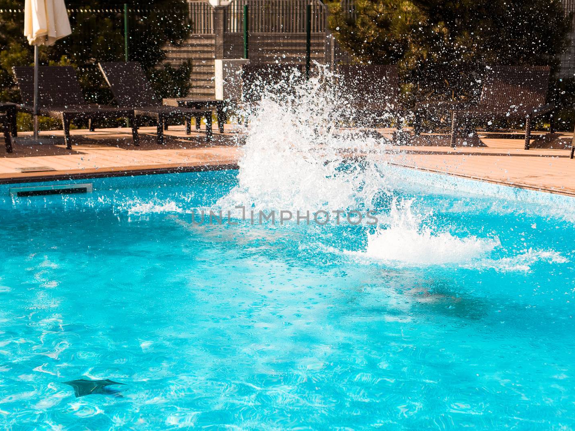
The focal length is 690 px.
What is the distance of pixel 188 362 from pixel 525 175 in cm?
491

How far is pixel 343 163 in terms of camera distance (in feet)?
28.0

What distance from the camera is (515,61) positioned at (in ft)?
38.1

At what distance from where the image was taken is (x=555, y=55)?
11872mm

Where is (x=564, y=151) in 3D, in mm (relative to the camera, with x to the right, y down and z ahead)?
(3747, -873, 9367)

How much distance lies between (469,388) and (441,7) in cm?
915

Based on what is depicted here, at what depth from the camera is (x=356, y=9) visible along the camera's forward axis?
12.1m

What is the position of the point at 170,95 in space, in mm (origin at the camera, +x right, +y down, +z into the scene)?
(-2441, -2513, 14462)

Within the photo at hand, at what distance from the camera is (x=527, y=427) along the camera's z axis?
2.81 metres

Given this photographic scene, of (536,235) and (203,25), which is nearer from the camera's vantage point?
(536,235)

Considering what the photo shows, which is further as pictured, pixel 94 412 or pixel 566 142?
pixel 566 142

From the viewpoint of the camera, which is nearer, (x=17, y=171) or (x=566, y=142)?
(x=17, y=171)

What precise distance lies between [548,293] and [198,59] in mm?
14337

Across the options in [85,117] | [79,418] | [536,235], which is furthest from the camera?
[85,117]

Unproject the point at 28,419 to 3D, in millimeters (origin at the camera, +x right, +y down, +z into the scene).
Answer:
(-1061, 835, 2826)

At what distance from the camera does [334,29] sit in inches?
482

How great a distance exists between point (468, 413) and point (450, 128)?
9642 mm

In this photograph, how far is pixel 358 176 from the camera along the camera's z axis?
27.3ft

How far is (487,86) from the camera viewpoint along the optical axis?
10582 mm

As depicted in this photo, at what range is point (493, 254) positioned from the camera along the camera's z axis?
5201 millimetres

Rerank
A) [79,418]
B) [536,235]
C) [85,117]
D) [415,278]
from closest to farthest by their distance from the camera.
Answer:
[79,418]
[415,278]
[536,235]
[85,117]

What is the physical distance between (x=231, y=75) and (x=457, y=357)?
10.7 m

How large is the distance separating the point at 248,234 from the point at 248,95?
571 centimetres
